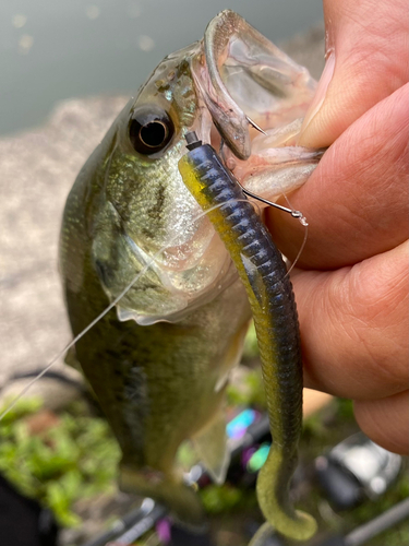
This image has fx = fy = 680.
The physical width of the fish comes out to 3.3 centimeters.
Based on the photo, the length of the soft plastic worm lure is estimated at 6.5 centimeters.
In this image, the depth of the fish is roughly 12.2 centimeters.
